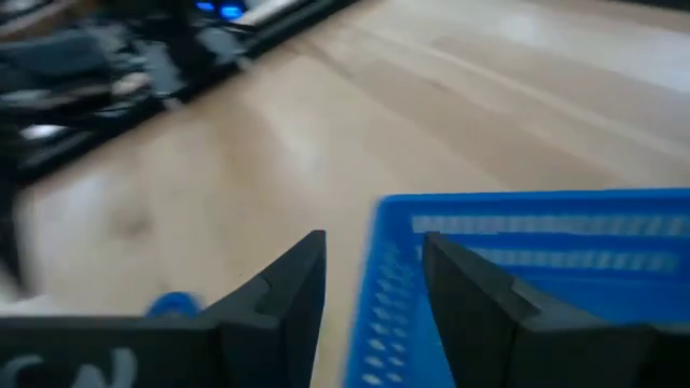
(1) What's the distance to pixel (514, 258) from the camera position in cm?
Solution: 18.4
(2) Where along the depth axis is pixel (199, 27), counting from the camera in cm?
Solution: 43.4
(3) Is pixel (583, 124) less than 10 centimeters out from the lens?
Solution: No.
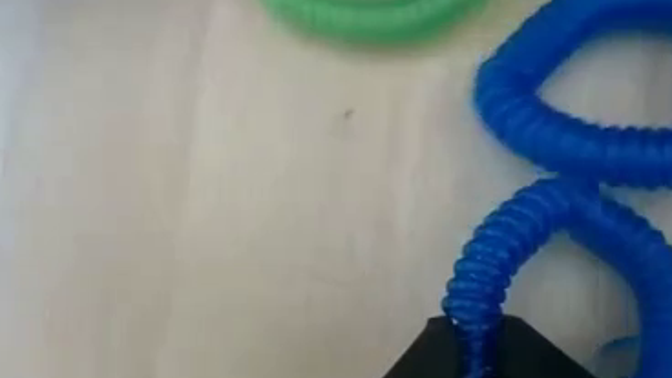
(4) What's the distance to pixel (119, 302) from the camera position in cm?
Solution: 14.7
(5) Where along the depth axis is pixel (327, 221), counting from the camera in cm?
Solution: 13.5
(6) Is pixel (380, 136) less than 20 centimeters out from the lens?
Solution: Yes.
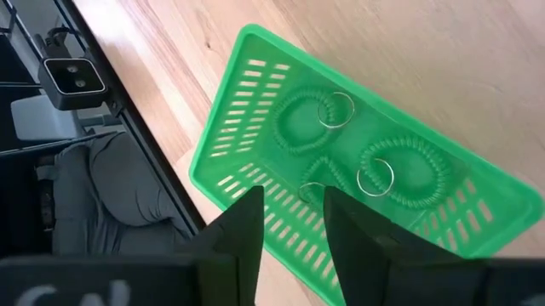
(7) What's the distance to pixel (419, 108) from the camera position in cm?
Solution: 15.4
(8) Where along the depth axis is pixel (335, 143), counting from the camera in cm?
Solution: 18.3
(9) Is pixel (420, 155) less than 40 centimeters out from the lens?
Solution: Yes.
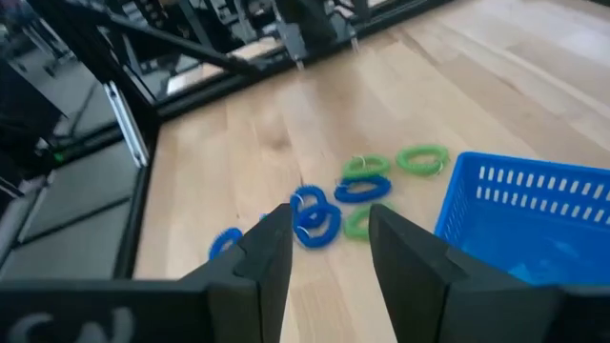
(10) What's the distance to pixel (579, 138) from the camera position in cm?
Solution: 30.0
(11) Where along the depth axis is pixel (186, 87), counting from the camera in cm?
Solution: 61.5
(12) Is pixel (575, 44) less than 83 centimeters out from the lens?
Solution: Yes.
